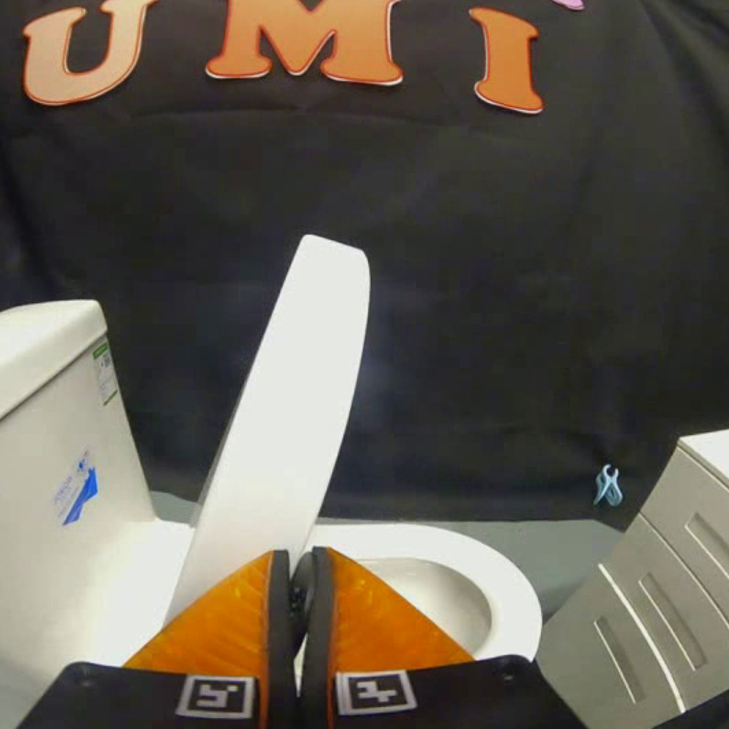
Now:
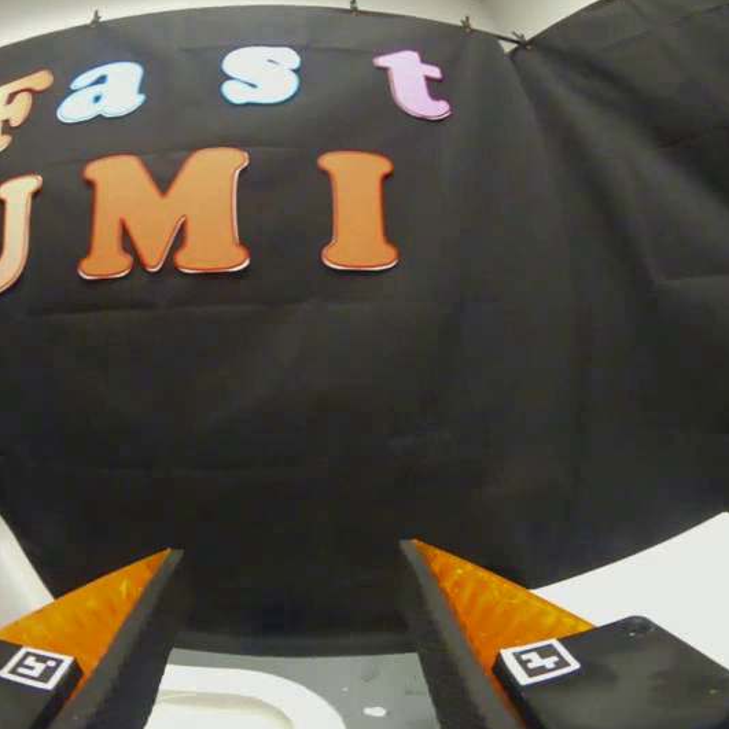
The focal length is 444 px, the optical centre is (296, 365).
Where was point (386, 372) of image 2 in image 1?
[524, 211]
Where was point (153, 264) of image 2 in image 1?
[296, 68]
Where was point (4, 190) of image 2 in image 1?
[111, 4]
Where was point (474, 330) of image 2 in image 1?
[602, 189]
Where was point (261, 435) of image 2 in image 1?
[395, 257]
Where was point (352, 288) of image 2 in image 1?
[499, 124]
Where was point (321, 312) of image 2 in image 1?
[470, 138]
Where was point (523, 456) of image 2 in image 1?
[626, 321]
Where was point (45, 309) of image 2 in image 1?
[157, 109]
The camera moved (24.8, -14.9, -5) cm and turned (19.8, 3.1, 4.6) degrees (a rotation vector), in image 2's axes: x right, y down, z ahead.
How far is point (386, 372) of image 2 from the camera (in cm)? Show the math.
Same point in image 1: (524, 211)
Lens distortion: too large to triangulate
Depth ≈ 106.3 cm
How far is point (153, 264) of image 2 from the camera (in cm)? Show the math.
Same point in image 1: (296, 68)
Lens distortion: too large to triangulate
Depth ≈ 99.1 cm
